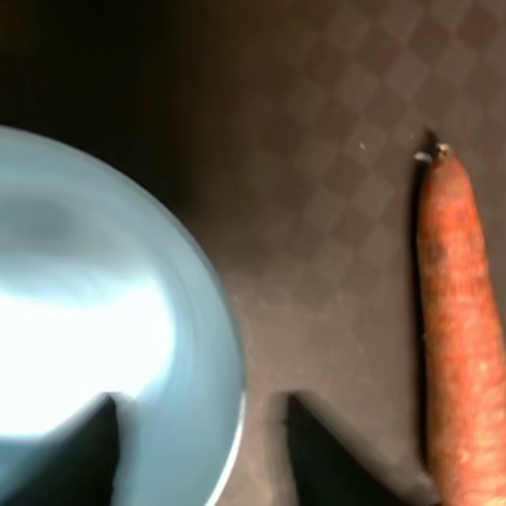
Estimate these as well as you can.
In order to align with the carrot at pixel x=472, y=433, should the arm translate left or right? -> Right.
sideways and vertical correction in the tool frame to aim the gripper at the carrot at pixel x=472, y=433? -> 3.5 inches to the right, then 1.7 inches down.
